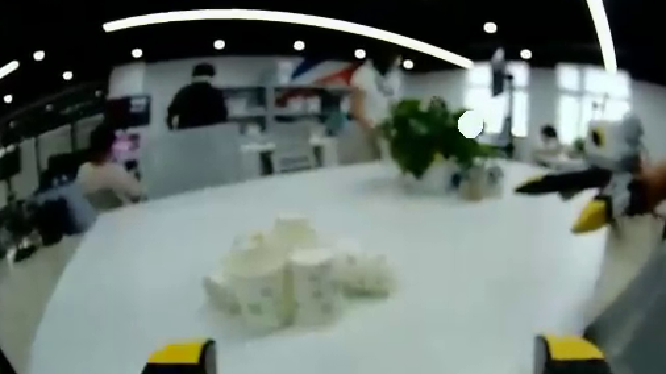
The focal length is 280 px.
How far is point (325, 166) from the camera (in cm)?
312.1
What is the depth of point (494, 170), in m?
0.82
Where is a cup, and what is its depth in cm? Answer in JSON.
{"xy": [312, 264], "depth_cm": 28.3}
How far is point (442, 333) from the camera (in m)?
0.29
